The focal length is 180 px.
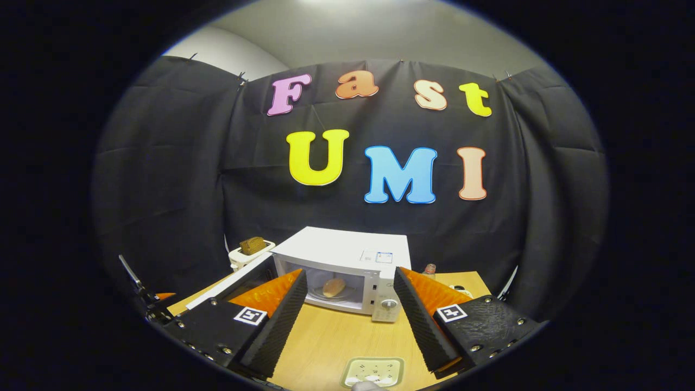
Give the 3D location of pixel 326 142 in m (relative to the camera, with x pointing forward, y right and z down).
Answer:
(0.828, -0.114, -0.324)

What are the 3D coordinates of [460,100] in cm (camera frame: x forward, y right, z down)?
(65.3, 61.3, -61.6)

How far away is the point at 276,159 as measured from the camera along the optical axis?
0.855m

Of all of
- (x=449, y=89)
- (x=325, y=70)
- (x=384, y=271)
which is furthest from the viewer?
(x=325, y=70)

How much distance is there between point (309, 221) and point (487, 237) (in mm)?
968

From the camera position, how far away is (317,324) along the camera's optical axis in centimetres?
39.6

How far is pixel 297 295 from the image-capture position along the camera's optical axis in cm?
11.0

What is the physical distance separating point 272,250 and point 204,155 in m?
0.876

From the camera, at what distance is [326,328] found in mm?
380

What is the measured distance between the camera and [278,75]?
0.798m

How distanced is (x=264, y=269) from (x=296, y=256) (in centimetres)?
10.5

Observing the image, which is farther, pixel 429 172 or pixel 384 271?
pixel 429 172

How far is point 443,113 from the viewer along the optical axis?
691 mm

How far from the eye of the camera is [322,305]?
1.530 ft

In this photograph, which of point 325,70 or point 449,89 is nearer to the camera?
point 449,89

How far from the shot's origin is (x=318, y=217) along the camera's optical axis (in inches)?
34.31

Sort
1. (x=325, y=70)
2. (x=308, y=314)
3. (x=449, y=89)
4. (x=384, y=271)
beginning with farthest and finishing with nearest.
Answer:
(x=325, y=70), (x=449, y=89), (x=308, y=314), (x=384, y=271)

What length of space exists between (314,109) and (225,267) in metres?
1.195

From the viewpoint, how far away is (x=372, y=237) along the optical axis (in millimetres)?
605

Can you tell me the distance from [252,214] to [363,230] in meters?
0.622

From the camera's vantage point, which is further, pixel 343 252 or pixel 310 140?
pixel 310 140

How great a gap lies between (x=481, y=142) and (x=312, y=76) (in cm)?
104.6

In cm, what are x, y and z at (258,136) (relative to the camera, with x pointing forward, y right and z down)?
(85.3, -52.7, -41.8)
